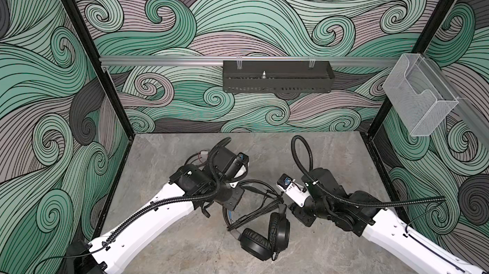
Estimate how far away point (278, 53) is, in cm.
98.5
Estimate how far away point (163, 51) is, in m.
0.97
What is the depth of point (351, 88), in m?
1.10
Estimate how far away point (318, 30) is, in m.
0.92
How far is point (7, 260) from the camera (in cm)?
61.3
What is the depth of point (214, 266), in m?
0.84
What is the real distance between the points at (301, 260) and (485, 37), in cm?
85.6
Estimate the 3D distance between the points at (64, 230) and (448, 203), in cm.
125.7
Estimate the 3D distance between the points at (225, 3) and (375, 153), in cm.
95.9
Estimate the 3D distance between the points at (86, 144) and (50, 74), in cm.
27.3
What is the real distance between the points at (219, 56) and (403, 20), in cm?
67.0
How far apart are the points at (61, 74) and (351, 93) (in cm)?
112.1
